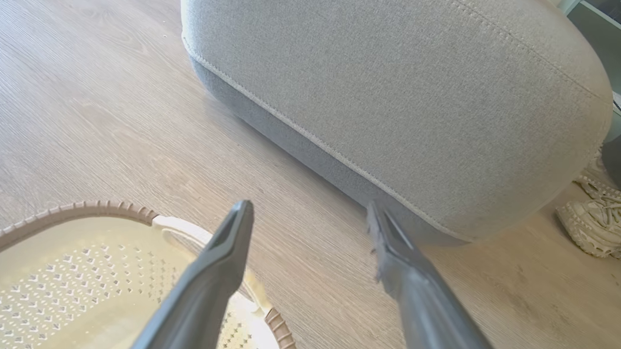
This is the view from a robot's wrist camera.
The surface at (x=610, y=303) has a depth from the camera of sixty centimetres.
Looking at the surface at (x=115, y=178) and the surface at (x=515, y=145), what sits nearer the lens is the surface at (x=515, y=145).
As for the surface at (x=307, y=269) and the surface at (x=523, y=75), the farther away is the surface at (x=307, y=269).
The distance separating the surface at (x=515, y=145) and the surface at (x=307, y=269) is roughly thirty centimetres.
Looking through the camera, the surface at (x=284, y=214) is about forty-six centimetres away.
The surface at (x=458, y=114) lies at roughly thirty centimetres from the camera.
